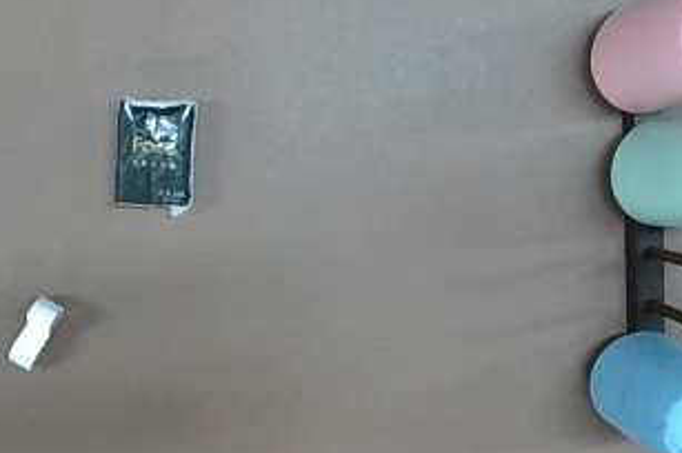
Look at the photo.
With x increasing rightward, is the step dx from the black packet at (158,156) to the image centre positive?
yes

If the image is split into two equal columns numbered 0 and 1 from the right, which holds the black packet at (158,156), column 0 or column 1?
column 1

